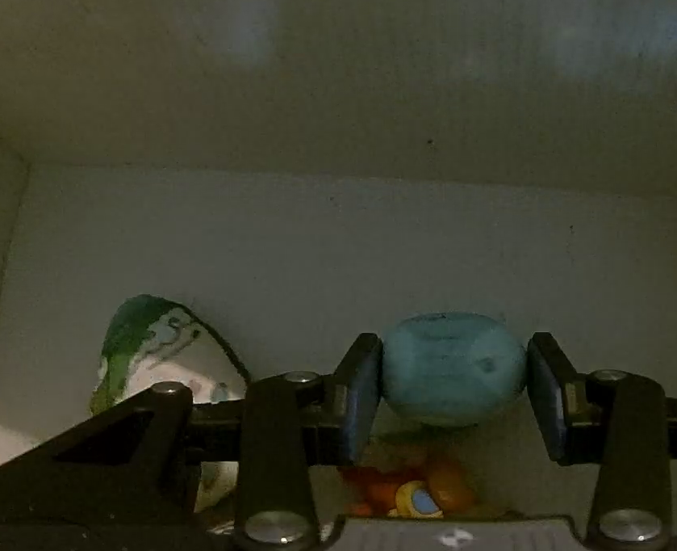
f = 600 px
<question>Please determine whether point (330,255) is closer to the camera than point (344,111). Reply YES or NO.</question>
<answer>NO</answer>
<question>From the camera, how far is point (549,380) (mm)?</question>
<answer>Approximately 104 millimeters.</answer>
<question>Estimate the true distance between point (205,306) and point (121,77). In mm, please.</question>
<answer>Looks like 80 millimeters.</answer>
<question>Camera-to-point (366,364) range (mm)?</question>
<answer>Depth: 118 millimeters.</answer>
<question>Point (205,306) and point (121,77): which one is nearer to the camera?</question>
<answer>Point (121,77) is closer to the camera.</answer>
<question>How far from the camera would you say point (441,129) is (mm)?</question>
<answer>That's 164 millimeters.</answer>
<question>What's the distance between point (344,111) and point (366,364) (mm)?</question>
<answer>They're about 79 millimeters apart.</answer>
